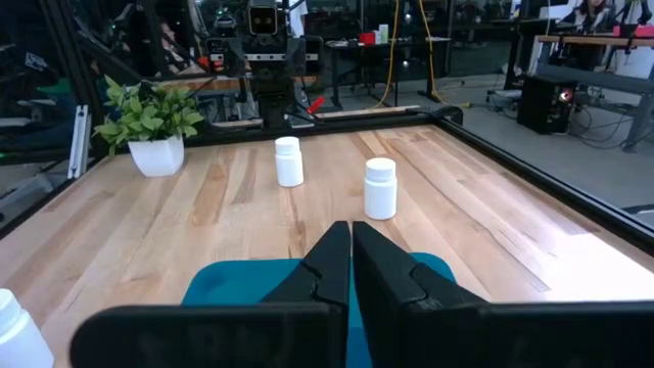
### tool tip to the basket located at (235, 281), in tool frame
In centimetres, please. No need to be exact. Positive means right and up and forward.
(-8, -10, 11)

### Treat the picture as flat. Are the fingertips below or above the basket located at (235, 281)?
above

